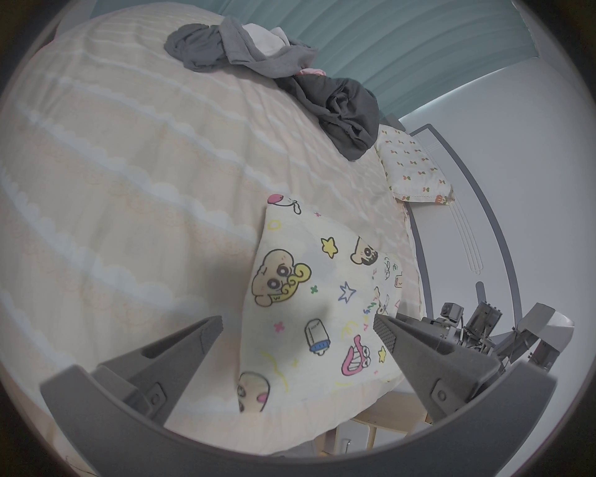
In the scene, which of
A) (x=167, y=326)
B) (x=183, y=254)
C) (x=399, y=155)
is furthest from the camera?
(x=399, y=155)

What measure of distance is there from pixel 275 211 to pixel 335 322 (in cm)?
12.2

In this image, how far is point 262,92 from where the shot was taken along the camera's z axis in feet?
0.855

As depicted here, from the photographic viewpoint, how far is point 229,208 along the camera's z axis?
14.8 cm

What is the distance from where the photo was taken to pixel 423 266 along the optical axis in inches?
27.39

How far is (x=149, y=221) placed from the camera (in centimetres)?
9.8

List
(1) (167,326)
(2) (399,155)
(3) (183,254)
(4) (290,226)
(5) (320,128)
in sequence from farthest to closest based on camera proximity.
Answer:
(2) (399,155), (5) (320,128), (4) (290,226), (3) (183,254), (1) (167,326)

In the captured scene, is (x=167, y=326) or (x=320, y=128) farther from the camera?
(x=320, y=128)

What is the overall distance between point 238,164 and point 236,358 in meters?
0.195

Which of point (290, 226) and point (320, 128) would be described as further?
point (320, 128)

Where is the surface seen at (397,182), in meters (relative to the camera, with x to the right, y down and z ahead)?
(0.478, -0.267, 0.672)

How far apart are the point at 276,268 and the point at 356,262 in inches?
3.86

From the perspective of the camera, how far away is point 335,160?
353 millimetres

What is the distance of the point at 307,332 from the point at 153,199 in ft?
0.555

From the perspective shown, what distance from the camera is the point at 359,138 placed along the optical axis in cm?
34.7

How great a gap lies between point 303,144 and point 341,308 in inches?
11.17

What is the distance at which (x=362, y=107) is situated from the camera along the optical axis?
305 millimetres

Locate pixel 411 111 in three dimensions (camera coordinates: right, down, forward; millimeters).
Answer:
(1042, -1162, 1024)

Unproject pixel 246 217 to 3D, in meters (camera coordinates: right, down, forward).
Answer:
(-0.052, -0.021, 0.158)

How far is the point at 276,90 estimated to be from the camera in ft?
1.011

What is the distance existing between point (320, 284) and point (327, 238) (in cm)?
4.5

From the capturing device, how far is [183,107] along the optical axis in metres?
0.138

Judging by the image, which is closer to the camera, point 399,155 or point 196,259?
point 196,259
